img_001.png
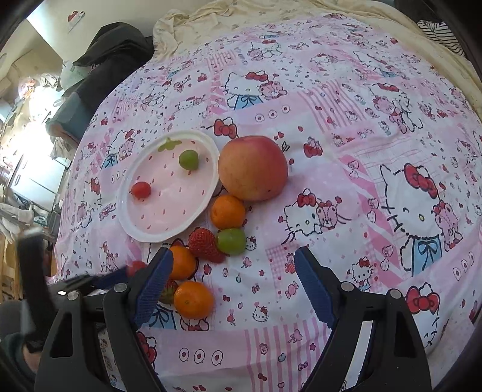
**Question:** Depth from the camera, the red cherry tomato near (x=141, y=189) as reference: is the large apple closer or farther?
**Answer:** Closer

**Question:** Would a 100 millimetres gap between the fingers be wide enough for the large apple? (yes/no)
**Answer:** Yes

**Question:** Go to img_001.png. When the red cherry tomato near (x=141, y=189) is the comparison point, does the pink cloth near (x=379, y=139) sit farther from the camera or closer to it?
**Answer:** Closer

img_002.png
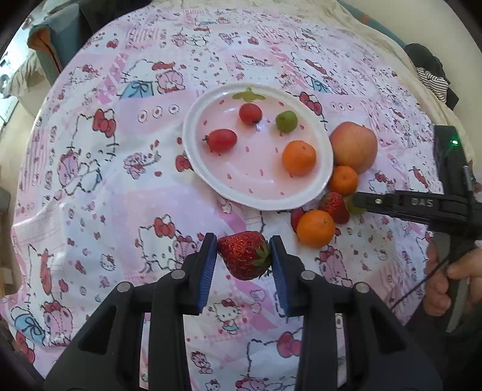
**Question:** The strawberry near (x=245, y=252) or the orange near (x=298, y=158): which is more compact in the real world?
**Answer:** The strawberry

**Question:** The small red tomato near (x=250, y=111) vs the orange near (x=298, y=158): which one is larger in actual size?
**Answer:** The orange

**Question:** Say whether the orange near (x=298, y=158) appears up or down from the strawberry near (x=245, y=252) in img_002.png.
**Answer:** Up

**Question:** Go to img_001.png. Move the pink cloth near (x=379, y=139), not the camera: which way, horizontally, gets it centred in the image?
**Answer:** Left

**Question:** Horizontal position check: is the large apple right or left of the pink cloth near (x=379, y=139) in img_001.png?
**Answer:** Left

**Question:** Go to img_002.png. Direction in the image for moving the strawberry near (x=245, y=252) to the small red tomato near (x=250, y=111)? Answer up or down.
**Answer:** Up

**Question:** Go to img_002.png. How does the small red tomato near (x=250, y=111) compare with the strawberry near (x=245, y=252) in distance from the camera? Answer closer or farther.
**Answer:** Farther

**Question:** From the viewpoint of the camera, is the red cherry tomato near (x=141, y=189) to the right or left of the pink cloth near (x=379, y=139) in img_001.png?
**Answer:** Left

